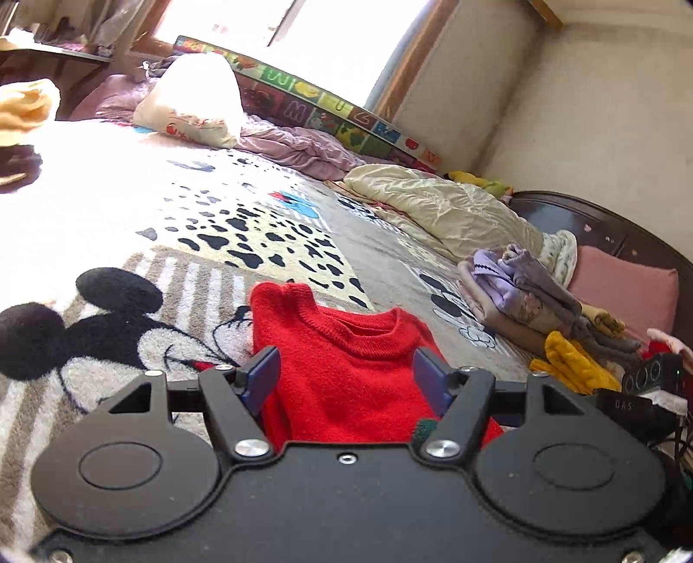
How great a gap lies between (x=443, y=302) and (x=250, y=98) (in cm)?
120.8

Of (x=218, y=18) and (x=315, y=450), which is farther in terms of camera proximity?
(x=218, y=18)

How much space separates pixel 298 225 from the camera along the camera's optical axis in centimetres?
45.4

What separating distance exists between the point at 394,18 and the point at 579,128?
1.245m

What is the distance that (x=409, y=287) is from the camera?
17.42 inches

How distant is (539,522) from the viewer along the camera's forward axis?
3.5 centimetres

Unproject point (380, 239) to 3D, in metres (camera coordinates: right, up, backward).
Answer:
(0.059, 0.072, -0.588)

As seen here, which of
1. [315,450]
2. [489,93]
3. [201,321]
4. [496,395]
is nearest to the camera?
[315,450]

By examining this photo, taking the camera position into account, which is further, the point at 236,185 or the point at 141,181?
the point at 236,185

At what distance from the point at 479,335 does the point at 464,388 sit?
1.198ft

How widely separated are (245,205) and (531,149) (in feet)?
5.827

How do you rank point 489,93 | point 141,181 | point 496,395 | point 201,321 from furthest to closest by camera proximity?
point 489,93, point 141,181, point 201,321, point 496,395

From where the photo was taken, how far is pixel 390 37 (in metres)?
1.525

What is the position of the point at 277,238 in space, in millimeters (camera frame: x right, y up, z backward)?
(-85, 48, -379)

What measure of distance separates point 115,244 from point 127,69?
4.062 feet

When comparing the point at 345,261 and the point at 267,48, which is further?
the point at 267,48

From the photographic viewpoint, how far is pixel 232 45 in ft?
4.017

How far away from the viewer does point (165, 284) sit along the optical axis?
217 mm

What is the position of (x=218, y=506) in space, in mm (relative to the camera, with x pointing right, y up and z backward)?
(-22, -38, -41)

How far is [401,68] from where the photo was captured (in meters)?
1.560

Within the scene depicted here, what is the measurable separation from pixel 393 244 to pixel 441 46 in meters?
1.721

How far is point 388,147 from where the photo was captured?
1428mm

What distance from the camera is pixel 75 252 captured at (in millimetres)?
188
